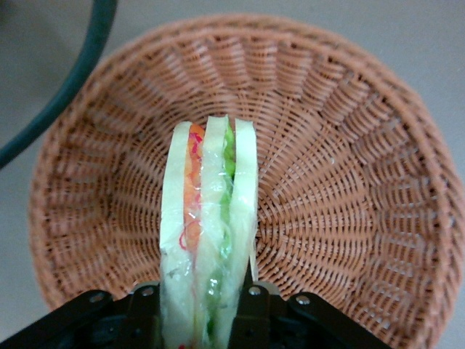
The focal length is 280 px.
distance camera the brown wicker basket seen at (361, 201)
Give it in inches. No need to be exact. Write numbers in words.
Nine inches.
